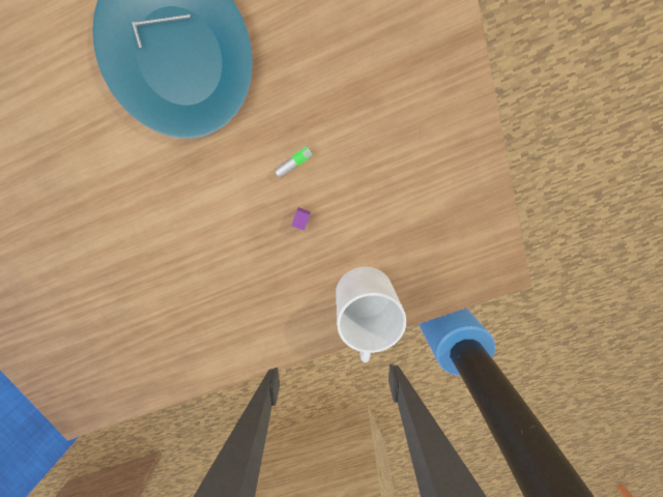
Input: How far is the fingertip position from the battery at (293, 162)?
Output: 263 millimetres
Input: Is the hex key at (153, 22) positioned to the left or right of the gripper in this frame?
Output: Left
Input: Give the straight-line distance between the plate at (174, 62) and the tool tip.
Output: 371 millimetres
Input: tell me up or down in the wrist image to point at the hex key at (153, 22)
Output: Up
Input: Vertically, in the tool's frame, how far is it from the tool tip's line to the block at (300, 218)?
Output: 31 millimetres up
Input: Point (140, 165) is the target. How far do I shift sideways and vertically to align?
Output: 240 millimetres to the left, then 96 millimetres up
Input: How far should the end effector advance along its axis to be level with point (140, 165)?
Output: 254 millimetres
Input: Give the sideways, vertical and forward/back distances from the fingertips to point (338, 86).
Output: 10 millimetres to the right, then 184 millimetres up, then 255 millimetres forward
